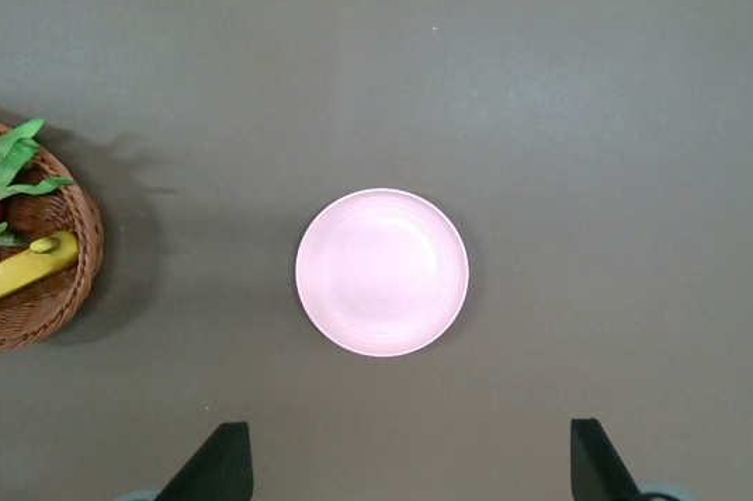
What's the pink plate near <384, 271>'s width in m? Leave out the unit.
0.198
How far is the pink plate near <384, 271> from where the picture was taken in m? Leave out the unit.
0.641
